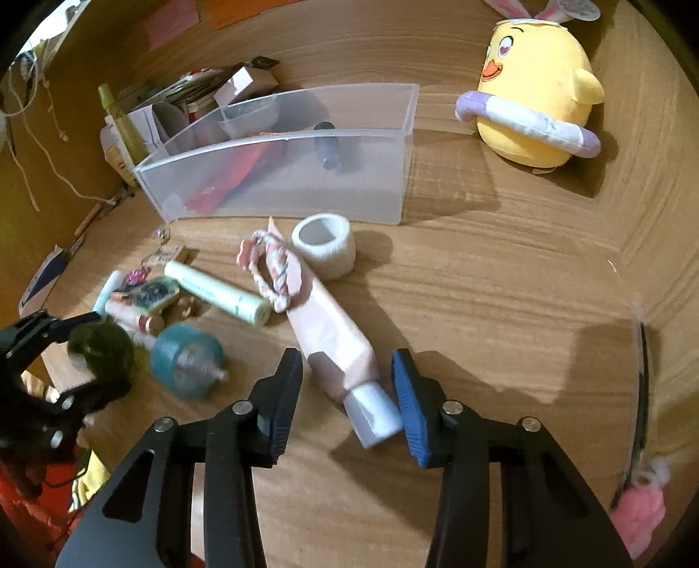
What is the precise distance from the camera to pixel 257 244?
176mm

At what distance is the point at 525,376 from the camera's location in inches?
4.41

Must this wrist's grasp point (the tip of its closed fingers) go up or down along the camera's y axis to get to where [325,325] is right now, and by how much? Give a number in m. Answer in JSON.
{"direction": "up", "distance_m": 0.020}

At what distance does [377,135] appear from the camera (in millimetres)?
133

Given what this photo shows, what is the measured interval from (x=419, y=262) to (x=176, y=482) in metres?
0.166

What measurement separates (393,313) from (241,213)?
162 mm

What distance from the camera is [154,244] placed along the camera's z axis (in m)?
0.233

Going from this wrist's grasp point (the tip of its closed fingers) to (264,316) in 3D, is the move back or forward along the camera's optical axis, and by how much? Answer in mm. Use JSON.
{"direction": "forward", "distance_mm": 22}

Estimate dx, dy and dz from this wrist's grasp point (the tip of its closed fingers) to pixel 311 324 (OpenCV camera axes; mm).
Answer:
(-17, -19, 3)

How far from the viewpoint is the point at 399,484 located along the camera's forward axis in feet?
0.308

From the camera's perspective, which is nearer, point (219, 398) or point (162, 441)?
point (162, 441)

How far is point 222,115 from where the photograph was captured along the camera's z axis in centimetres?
28.2

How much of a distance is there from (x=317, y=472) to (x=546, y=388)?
12.2cm

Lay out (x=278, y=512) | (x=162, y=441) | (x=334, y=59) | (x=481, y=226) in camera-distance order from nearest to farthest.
(x=162, y=441) → (x=278, y=512) → (x=481, y=226) → (x=334, y=59)

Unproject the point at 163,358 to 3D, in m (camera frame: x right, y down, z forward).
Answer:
(-0.087, 0.033, 0.106)

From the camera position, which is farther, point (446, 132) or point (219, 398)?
point (446, 132)

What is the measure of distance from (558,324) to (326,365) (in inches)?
5.41

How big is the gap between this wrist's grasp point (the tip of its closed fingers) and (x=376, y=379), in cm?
2.0

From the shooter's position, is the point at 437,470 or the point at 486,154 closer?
the point at 437,470

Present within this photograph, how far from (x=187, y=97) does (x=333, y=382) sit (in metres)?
0.423

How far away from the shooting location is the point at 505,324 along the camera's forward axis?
13.2cm

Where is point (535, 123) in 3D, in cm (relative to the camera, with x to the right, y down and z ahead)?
(14.9, -13.0, 14.0)

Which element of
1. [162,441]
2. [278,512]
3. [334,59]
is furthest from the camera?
[334,59]

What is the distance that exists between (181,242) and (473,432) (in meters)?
0.267

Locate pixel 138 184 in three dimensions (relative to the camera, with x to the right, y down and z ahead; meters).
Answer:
(-0.362, -0.186, 0.345)

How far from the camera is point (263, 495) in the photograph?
0.096 metres

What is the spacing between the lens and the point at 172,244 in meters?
0.226
